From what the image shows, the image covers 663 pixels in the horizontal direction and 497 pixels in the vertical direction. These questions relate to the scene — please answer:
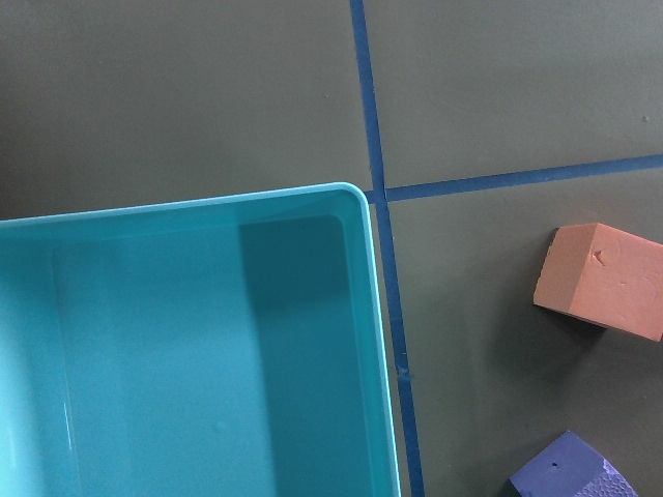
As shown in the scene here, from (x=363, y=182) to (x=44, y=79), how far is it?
251 mm

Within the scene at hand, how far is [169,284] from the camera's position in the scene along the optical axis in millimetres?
362

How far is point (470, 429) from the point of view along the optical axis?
37.0 centimetres

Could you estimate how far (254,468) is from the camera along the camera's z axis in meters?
0.365

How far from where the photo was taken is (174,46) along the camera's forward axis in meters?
0.360

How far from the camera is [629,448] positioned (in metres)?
0.372

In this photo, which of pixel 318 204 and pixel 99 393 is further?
pixel 99 393

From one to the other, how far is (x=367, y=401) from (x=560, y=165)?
23.2 centimetres

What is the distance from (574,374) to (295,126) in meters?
0.285

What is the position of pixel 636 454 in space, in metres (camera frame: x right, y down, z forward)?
(0.237, 0.158, 0.372)

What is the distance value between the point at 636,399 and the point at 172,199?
38.7cm

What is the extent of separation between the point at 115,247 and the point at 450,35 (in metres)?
0.298

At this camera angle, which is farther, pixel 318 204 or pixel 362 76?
pixel 362 76

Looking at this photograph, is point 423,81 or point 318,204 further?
point 423,81

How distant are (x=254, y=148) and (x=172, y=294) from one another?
0.413ft

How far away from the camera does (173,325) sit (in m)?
0.362

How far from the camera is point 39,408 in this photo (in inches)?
13.91

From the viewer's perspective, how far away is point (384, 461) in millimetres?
288

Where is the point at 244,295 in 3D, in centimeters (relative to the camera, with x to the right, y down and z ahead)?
(-6.5, 3.3, 36.3)

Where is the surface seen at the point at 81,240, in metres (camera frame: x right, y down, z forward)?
(-0.185, -0.008, 0.355)

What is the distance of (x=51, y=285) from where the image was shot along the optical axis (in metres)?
0.359
